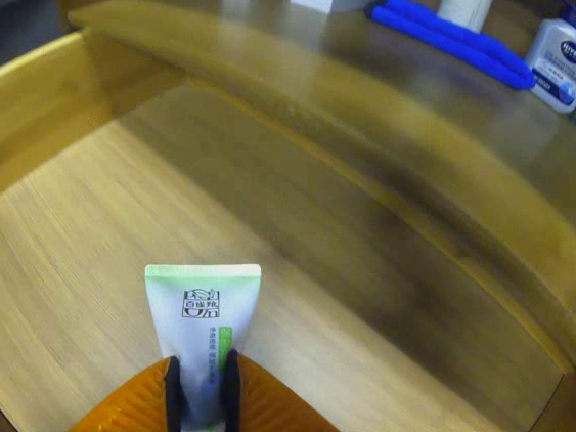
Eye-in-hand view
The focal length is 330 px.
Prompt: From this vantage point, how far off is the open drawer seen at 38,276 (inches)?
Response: About 6.3 inches.

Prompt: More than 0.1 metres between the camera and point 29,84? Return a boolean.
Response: true

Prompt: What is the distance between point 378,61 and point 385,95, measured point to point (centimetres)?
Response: Just about 4.1 centimetres.

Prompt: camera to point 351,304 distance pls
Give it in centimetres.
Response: I'd estimate 19.6 centimetres.

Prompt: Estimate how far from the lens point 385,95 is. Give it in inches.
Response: That's 5.3 inches.

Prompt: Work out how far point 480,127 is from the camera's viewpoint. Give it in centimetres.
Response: That's 14.1 centimetres.

